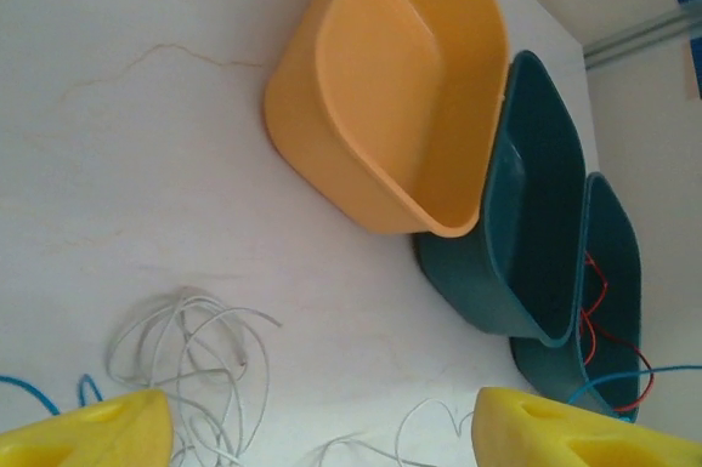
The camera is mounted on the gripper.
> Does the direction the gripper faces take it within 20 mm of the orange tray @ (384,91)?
No.
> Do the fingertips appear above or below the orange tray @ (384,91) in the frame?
Below.
